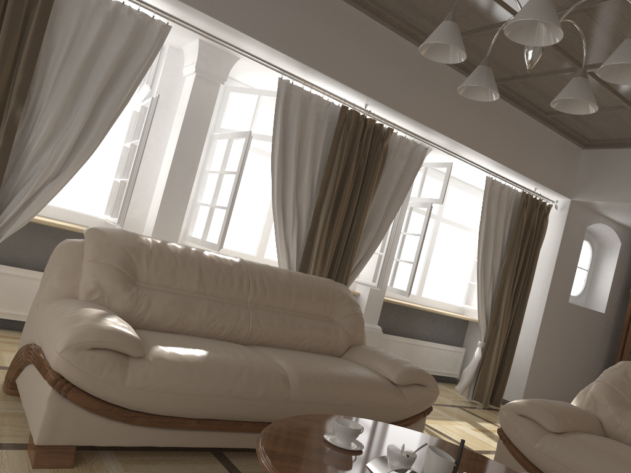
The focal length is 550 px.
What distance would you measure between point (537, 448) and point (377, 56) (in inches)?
113

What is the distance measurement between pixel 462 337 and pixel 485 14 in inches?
153

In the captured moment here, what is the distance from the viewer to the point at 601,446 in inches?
107

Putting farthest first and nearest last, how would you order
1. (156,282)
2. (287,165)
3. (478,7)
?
1. (287,165)
2. (478,7)
3. (156,282)

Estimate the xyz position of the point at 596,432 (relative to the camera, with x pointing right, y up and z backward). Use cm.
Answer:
(158, -110, -306)

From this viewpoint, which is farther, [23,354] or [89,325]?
[23,354]

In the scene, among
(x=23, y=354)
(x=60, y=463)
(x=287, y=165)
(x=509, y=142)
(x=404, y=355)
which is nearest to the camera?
(x=60, y=463)

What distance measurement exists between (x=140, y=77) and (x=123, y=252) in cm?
127

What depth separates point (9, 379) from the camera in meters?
2.63

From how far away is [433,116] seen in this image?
179 inches

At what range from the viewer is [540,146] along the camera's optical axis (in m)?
5.40

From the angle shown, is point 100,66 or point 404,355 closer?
point 100,66

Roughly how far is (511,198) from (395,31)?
7.40 feet

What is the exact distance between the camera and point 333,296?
3.50m

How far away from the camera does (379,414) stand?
2902mm

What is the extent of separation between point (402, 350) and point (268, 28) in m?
3.56

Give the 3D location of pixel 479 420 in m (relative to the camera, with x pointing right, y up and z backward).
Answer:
(1.44, -1.61, -4.79)

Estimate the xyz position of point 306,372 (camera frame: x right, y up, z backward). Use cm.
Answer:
(-4, -67, -269)

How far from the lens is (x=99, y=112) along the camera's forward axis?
10.9 feet

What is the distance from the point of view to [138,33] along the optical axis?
3357mm

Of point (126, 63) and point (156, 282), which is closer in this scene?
point (156, 282)

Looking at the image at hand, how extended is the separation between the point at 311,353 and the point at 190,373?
3.48 feet

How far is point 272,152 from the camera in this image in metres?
3.96
